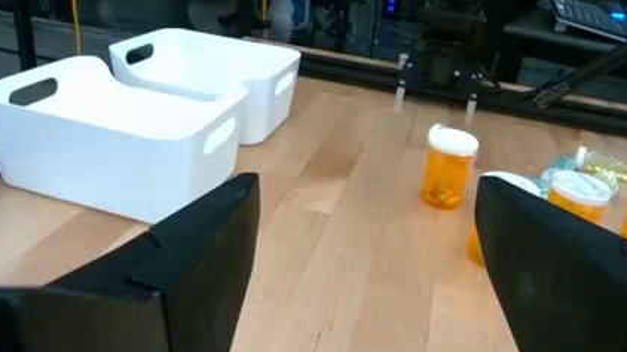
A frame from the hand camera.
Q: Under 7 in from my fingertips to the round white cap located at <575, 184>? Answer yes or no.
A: no
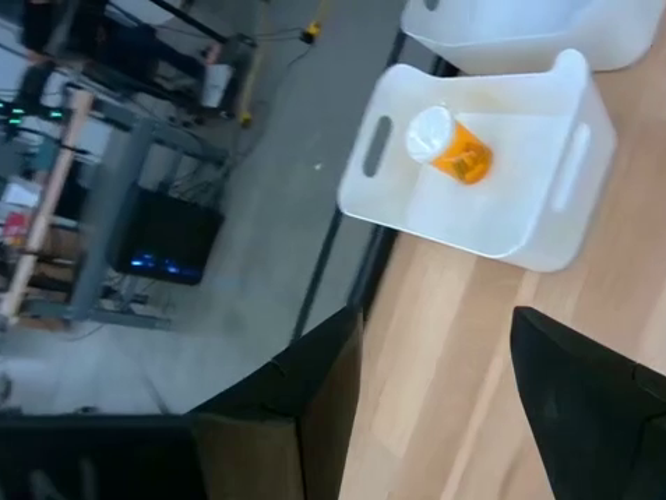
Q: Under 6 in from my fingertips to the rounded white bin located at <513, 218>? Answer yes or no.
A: no
